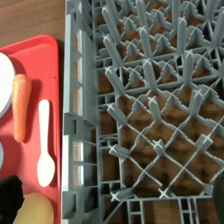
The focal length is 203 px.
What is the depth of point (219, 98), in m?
0.302
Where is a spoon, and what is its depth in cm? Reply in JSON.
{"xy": [45, 146], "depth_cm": 35.3}
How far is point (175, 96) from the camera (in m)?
0.297
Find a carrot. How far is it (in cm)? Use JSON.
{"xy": [20, 106], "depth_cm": 37.9}
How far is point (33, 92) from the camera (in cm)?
40.7
